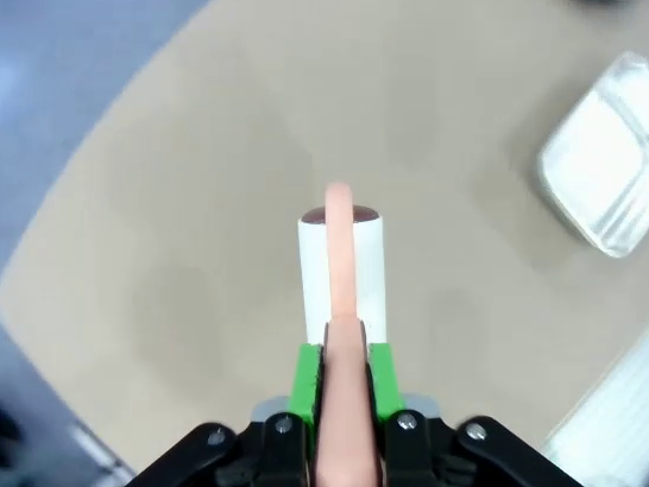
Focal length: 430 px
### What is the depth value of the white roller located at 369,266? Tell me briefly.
Approximately 0.204 m.

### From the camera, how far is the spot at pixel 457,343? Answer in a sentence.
The depth is 0.394 m.

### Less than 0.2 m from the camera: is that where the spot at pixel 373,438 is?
yes

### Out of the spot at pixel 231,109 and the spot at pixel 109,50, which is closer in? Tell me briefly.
Going with the spot at pixel 231,109.

